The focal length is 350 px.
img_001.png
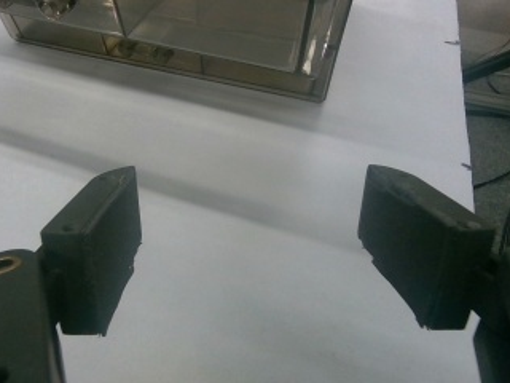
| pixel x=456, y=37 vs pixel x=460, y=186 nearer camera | pixel x=460, y=186 |
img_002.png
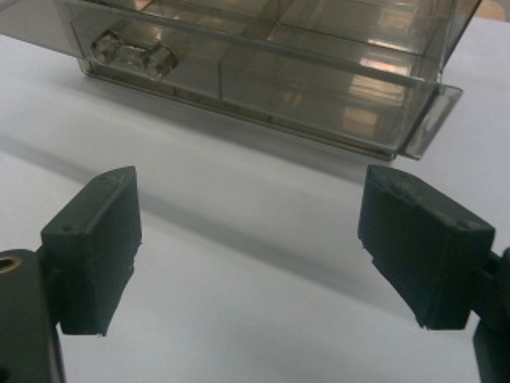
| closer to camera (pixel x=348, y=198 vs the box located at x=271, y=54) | the box located at x=271, y=54 |
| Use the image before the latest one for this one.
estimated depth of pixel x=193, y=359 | 14 centimetres |
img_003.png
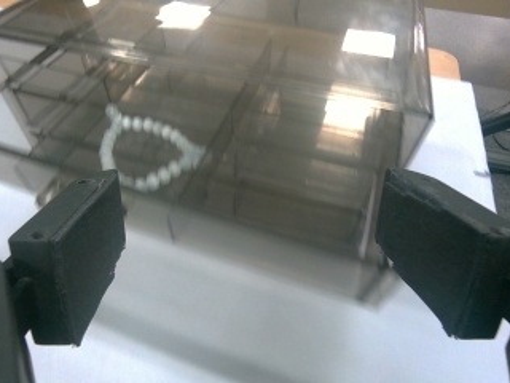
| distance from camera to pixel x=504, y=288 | 7 centimetres |
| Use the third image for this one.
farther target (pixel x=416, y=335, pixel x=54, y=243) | pixel x=416, y=335 |
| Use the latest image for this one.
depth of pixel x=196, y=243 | 13 centimetres |
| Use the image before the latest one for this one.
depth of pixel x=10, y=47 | 28 centimetres |
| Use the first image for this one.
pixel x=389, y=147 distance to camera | 21 centimetres |
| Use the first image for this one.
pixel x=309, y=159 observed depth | 20 centimetres |
